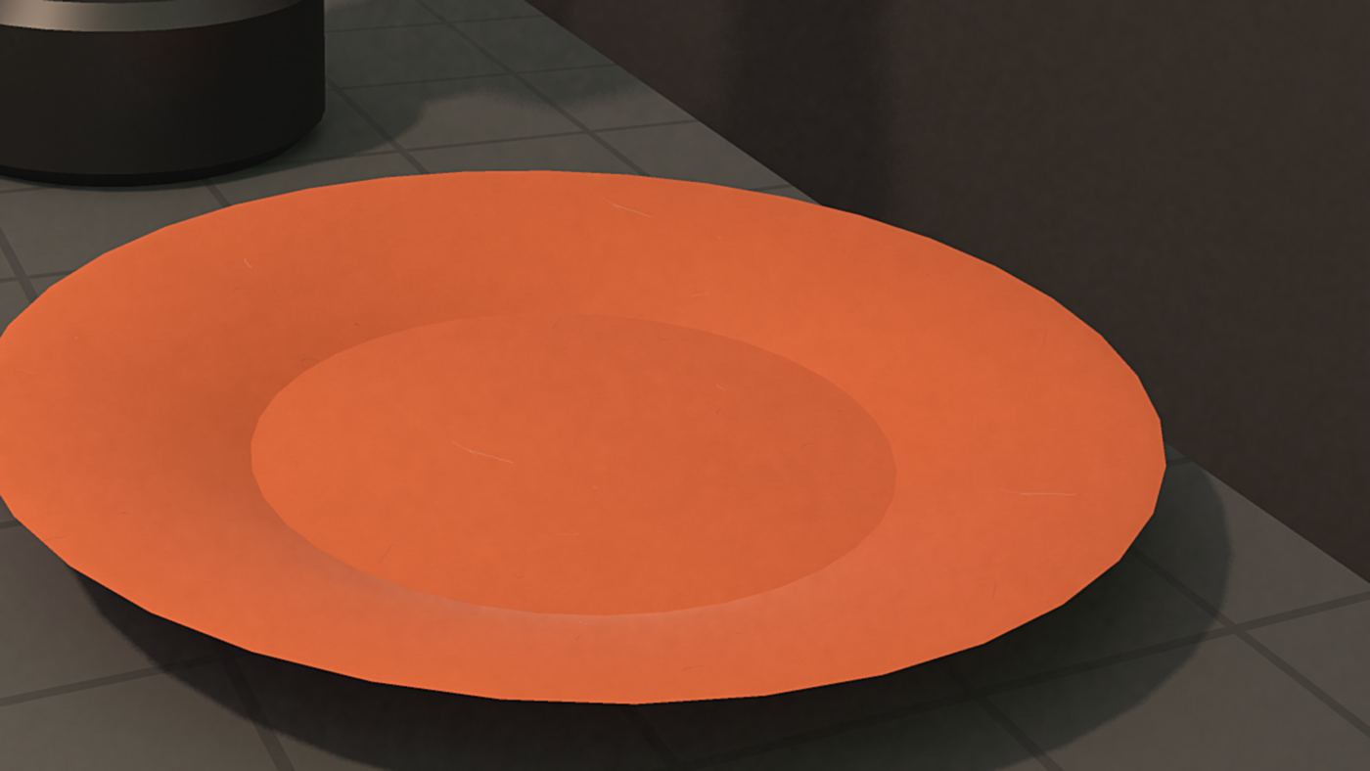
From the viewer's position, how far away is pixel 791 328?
33.5 centimetres

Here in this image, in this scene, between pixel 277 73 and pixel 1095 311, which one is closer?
pixel 277 73

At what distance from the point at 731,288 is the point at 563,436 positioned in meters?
0.054

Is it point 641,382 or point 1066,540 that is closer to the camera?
point 1066,540

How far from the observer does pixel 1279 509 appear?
1.420 feet

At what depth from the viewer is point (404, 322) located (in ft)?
1.091

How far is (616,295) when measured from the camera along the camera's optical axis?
344 mm

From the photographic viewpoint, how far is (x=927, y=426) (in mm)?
306

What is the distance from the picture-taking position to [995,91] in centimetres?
50.1

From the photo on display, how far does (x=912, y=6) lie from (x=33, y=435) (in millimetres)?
311

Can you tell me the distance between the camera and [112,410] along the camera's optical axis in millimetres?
284

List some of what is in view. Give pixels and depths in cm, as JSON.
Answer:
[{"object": "plate", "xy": [571, 436], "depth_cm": 30.2}]

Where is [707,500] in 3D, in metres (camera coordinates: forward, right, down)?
(0.288, 0.003, 0.016)

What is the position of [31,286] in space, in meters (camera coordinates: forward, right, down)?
(0.347, -0.108, -0.016)

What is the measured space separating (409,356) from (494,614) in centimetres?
8.1

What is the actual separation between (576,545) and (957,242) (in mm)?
270

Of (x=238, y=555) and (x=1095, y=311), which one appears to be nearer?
(x=238, y=555)

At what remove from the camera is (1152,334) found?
46.2 centimetres
